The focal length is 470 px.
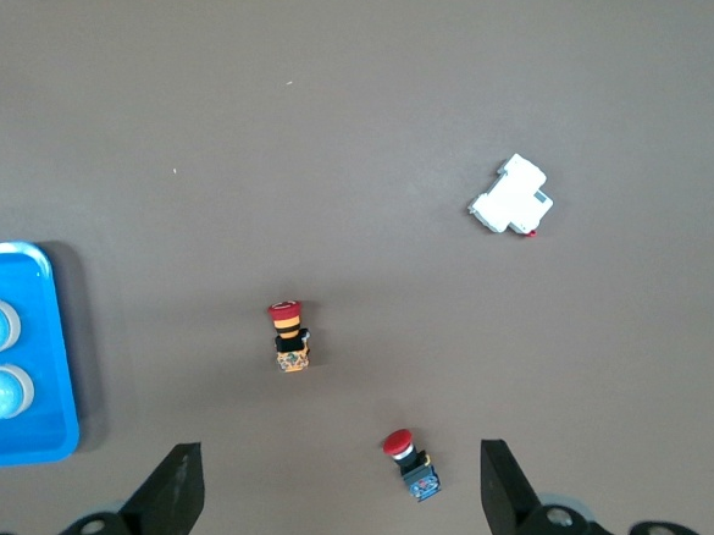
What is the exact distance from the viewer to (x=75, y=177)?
0.566m

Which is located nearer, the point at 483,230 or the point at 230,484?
the point at 483,230

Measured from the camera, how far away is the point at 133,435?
23.22 inches

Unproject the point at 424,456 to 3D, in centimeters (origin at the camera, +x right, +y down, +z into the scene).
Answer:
(8.0, 22.4, 55.3)

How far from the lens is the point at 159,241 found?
56.6 cm

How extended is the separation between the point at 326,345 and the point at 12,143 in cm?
43.8

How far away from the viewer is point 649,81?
51.3cm

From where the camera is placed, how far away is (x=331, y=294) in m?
0.558

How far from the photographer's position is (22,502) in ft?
1.996

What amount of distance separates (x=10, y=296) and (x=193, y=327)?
8.95 inches

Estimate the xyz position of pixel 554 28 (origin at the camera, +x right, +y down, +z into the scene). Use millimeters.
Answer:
(218, -263, 516)

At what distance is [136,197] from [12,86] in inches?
7.45

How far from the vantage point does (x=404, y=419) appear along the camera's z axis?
56.5cm

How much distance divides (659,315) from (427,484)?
33.5 centimetres

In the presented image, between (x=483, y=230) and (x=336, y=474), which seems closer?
(x=483, y=230)

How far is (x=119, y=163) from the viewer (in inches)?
22.09

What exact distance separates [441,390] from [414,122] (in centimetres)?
31.3

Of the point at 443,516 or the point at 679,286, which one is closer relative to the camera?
the point at 679,286

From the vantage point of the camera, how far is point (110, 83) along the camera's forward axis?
0.554 m

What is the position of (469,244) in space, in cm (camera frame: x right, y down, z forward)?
(13.0, -2.6, 54.2)

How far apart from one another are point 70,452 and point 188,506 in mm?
539
